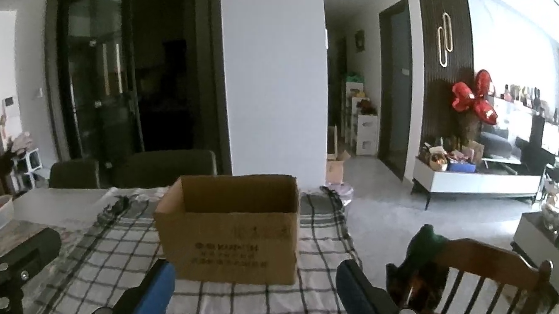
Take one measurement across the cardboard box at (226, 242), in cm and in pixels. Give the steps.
Physical size: about 20.5 cm
Opposite edges: (226, 175), (226, 282)
Apparent size = 282 - 175 = 107 px
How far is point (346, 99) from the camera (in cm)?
366.2
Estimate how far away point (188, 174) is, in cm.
88.4
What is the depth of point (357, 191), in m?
2.423
